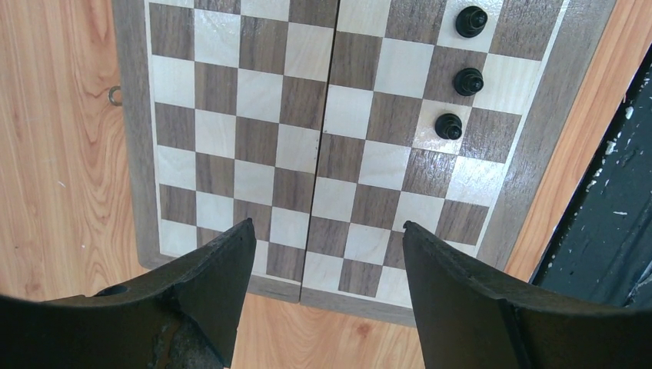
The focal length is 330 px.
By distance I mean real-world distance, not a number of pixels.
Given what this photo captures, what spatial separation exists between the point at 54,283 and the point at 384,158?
36.4 centimetres

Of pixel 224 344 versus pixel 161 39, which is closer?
pixel 224 344

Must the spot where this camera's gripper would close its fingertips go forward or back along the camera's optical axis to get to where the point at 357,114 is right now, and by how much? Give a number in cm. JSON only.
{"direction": "forward", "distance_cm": 6.0}

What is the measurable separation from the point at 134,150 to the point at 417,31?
0.21 m

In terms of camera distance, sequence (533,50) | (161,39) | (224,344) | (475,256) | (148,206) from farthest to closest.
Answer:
1. (148,206)
2. (475,256)
3. (161,39)
4. (533,50)
5. (224,344)

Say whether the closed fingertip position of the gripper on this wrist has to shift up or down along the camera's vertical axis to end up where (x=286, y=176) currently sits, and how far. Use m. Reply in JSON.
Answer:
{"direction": "up", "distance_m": 0.025}

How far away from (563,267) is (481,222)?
3.61 inches

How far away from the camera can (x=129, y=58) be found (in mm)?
219

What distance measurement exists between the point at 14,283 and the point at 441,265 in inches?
17.87

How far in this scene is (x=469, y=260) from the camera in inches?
3.94

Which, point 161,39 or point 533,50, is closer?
point 533,50

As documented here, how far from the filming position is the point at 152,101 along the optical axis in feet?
0.74

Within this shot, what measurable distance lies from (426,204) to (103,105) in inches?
10.20

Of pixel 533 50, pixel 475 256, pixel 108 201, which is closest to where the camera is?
pixel 533 50

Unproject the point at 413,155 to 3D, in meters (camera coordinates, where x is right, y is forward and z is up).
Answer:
(0.052, 0.215, 0.021)

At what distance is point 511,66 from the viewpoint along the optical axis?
0.19 m

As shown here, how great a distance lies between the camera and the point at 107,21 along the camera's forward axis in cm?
23.6

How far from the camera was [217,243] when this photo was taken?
0.11 meters

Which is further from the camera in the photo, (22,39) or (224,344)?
(22,39)

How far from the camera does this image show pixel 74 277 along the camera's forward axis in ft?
1.10

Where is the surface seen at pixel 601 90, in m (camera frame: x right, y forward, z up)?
(0.170, 0.207, 0.061)

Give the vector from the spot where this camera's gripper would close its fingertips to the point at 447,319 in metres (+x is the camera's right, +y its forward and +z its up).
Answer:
(0.034, -0.056, -0.020)

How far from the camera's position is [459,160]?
21.2 cm

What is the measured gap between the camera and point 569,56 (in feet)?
0.60

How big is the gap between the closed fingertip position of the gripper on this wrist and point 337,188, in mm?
83

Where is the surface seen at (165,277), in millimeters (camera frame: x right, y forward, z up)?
(-42, 83, -23)

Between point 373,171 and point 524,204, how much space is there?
0.333 ft
